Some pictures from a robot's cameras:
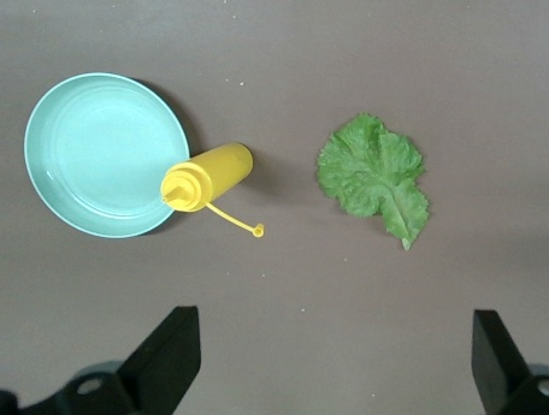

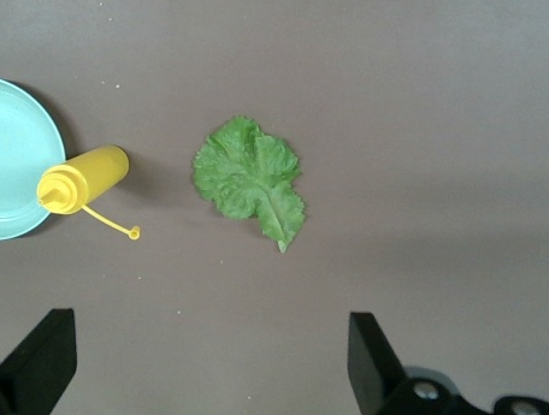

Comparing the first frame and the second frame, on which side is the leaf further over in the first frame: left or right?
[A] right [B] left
A
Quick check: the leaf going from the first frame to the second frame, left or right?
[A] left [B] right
A
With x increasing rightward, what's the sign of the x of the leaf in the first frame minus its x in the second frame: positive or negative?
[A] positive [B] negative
A
